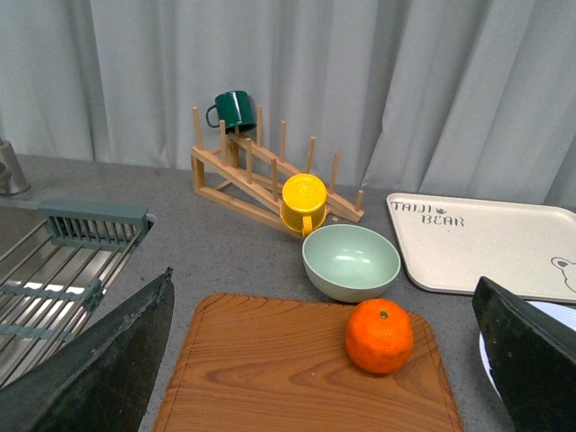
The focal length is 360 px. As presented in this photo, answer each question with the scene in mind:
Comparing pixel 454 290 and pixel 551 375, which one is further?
pixel 454 290

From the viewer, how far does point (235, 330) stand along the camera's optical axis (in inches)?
17.06

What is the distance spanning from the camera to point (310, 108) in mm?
712

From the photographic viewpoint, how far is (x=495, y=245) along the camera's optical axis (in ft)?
2.086

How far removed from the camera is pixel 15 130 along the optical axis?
793 millimetres

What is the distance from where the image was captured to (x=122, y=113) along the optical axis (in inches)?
29.47

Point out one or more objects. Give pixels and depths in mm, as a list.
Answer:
- sink [45,279]: 602 mm

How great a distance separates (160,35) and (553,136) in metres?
0.781

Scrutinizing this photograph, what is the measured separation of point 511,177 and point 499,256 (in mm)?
233

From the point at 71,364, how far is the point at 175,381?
0.351 m

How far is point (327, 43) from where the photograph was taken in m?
0.644

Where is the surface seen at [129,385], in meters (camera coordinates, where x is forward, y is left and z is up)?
(0.077, 0.034, -0.035)

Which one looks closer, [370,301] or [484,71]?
[370,301]

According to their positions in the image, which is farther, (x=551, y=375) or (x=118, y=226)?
(x=118, y=226)

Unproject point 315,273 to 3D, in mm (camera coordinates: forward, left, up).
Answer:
(462, -36, -66)

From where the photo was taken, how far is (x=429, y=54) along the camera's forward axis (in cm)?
62.6

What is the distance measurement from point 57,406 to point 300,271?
19.61 inches

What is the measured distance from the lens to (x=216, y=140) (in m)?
0.757
